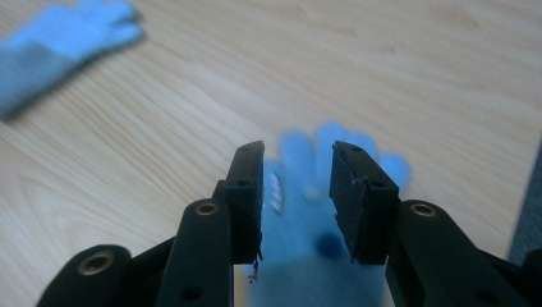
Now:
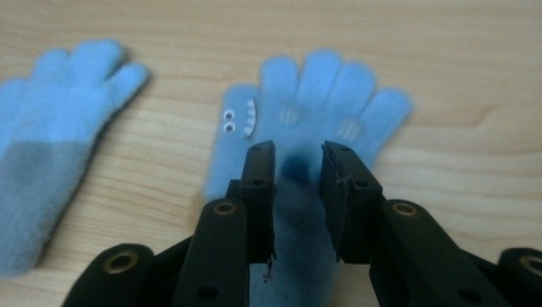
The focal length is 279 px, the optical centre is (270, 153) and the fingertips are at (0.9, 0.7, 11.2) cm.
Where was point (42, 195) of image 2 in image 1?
[31, 80]
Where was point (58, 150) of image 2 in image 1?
[54, 57]
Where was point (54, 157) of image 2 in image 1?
[50, 60]
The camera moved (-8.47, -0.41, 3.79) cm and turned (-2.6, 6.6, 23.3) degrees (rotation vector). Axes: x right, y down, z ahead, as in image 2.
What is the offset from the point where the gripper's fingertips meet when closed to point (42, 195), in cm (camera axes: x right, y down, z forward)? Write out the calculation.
In image 1: (31, 80)
Lens distortion: small
With the camera's turn undone = (31, 80) rotated by (2.6, -6.6, -23.3) degrees = (-46, 178)
Parallax in x = -46 - 42 = -88 px
Pixels from centre = -46 - 270 = -316 px
Depth = (focal length * move right - pixels from centre * move ahead) / parallax = (279 * (-8.47) - (-316) * 3.79) / (-88) = (-2363.13 - (-1197.64)) / (-88) = -1165.49 / (-88) = 13.2 cm
Right of the camera = (x - centre x) * depth / focal length = (42 - 270) * 13.2 / 279 = -10.8 cm
Down from the camera = (y - centre y) * depth / focal length = (195 - 153) * 13.2 / 279 = 2.0 cm
Offset = (right, down, depth) - fingertips = (-10.8, 2.0, 13.2) - (0.9, 0.7, 11.2) = (-11.7, 1.3, 2.0) cm
Between the fingers? no
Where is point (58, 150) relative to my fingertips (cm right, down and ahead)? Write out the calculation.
In image 1: (54, 57)
Lens distortion: small
With the camera's turn undone = (54, 57) rotated by (2.6, -6.6, -23.3) degrees = (-32, 144)
Parallax in x = -32 - 58 = -90 px
Pixels from centre = -32 - 270 = -302 px
Depth = (focal length * move right - pixels from centre * move ahead) / parallax = (279 * (-8.47) - (-302) * 3.79) / (-90) = (-2363.13 - (-1144.58)) / (-90) = -1218.55 / (-90) = 13.5 cm
Right of the camera: about -10.4 cm
Down from the camera: about -0.1 cm
Offset = (right, down, depth) - fingertips = (-10.4, -0.1, 13.5) - (0.9, 0.7, 11.2) = (-11.3, -0.8, 2.3) cm
Between the fingers? no
